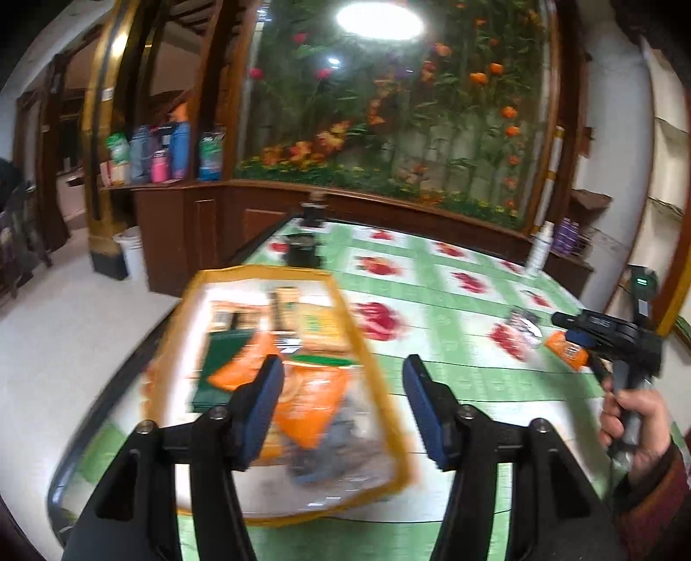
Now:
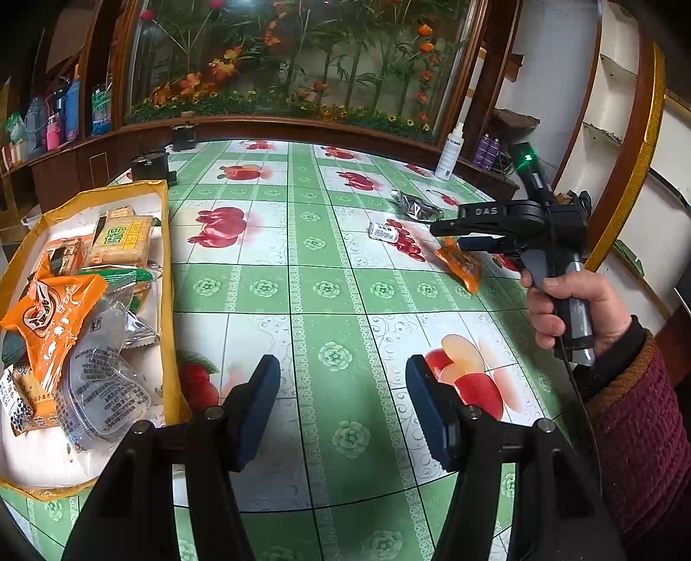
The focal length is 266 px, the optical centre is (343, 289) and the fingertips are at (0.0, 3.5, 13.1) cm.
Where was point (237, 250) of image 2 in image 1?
[397, 344]
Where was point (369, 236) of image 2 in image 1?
[485, 339]
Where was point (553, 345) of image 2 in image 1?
[608, 443]
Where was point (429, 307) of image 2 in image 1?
[524, 397]
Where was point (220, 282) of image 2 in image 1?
[389, 370]
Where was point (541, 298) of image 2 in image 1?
[613, 403]
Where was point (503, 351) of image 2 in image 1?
[571, 436]
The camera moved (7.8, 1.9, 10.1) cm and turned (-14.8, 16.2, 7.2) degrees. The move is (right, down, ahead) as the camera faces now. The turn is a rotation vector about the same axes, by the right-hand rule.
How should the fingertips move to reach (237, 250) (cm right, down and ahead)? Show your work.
In image 1: (397, 344)
Lens distortion: too large to triangulate
Depth ≈ 24.4 cm
Right of the camera ≈ -10.3 cm
Down from the camera ≈ -3.9 cm
Offset = (right, down, depth) - fingertips = (-10.3, -3.9, 24.4) - (0.0, 3.5, 13.1) = (-10.3, -7.4, 11.3) cm
Between the fingers? no
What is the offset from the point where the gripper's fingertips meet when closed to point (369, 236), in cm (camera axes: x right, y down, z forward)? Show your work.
In image 1: (485, 339)
Lens distortion: too large to triangulate
Depth ≈ 31.3 cm
Right of the camera ≈ 3.1 cm
Down from the camera ≈ -6.4 cm
Offset = (right, down, depth) - fingertips = (3.1, -6.4, 31.3) - (0.0, 3.5, 13.1) = (3.1, -9.9, 18.2) cm
Between the fingers? no
